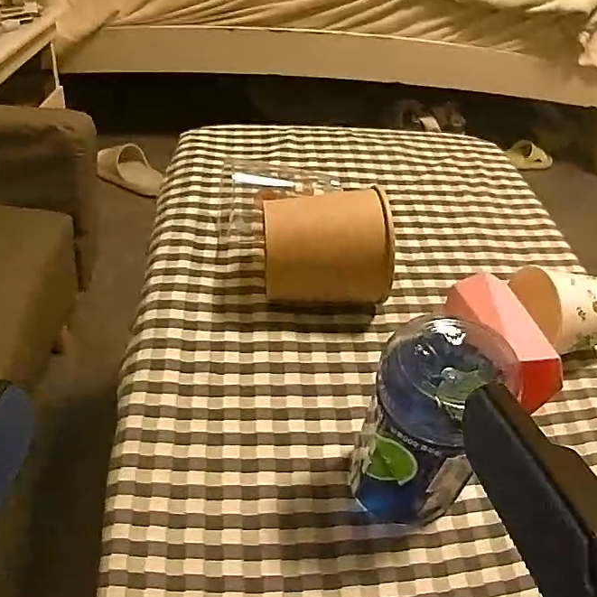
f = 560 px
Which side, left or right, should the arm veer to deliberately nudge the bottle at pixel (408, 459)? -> right
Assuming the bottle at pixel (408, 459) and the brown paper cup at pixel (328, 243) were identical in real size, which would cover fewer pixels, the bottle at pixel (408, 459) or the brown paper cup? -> the brown paper cup
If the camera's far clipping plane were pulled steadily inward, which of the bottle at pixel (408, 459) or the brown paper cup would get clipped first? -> the brown paper cup
